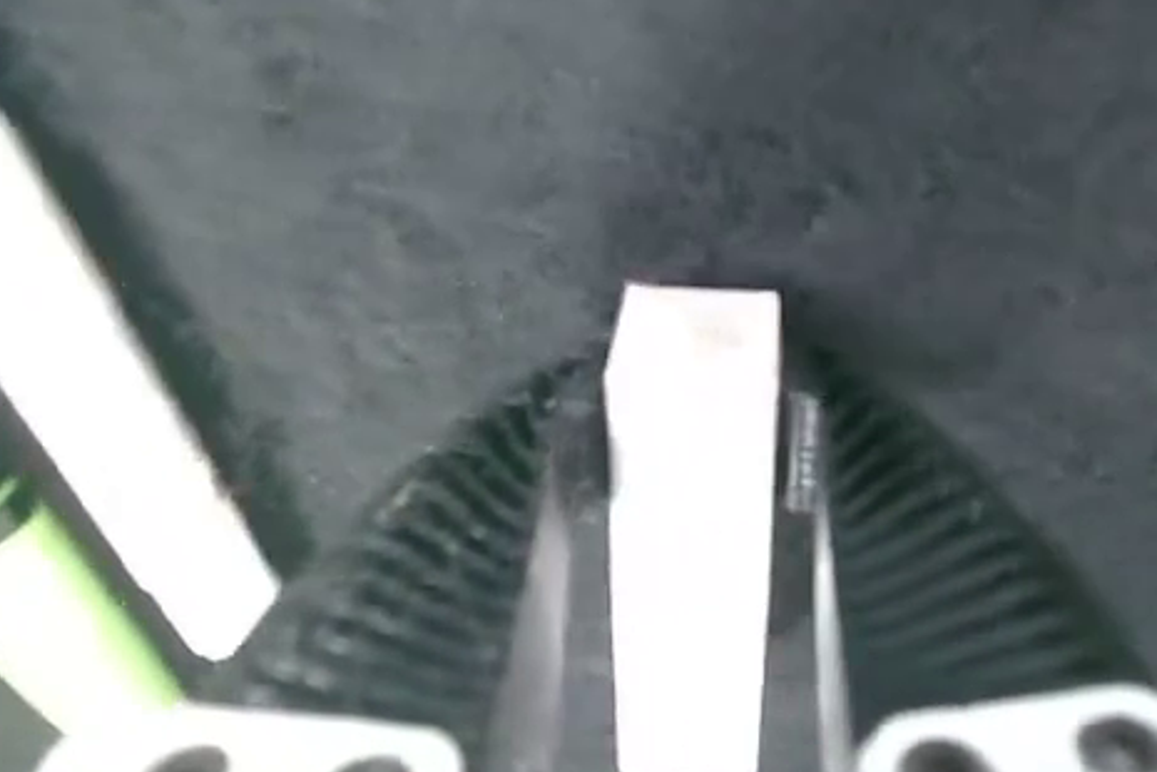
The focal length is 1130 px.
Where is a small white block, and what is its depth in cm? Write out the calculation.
Pixel: (690, 521)
Edge pixels: (607, 529), (771, 538)
Size in pixels = sqrt((771 - 607)^2 + (538 - 529)^2) = 164 px
Actual size: about 1.8 cm
Depth = focal length * actual size / size in pixels = 1130 * 1.8 / 164 = 12.4 cm
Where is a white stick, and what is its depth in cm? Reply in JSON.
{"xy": [88, 397], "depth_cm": 12.2}
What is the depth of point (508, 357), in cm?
12.9
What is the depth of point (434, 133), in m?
0.12
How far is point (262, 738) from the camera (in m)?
0.08
